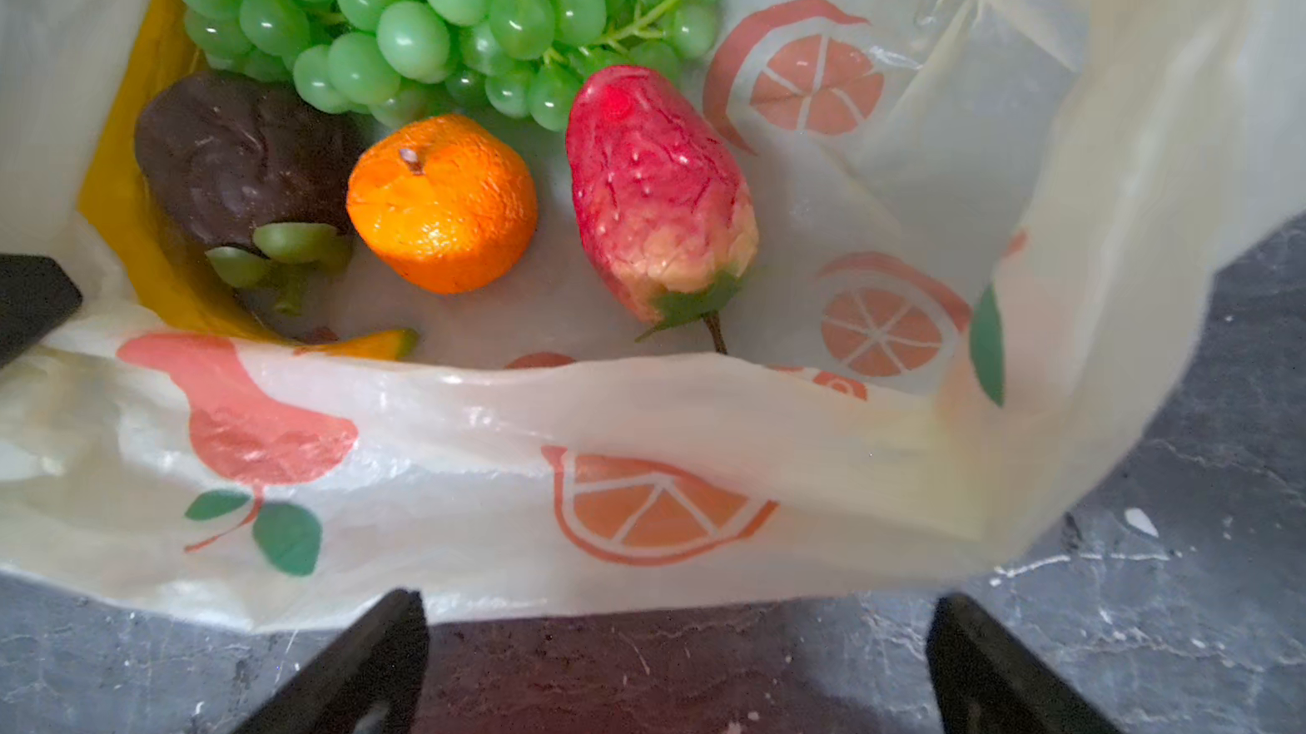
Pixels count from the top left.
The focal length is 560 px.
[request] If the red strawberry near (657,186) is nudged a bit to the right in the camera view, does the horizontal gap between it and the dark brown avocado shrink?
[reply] No
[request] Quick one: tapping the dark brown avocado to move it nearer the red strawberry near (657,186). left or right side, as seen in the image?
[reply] Left
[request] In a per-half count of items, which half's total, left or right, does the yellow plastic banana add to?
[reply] Left
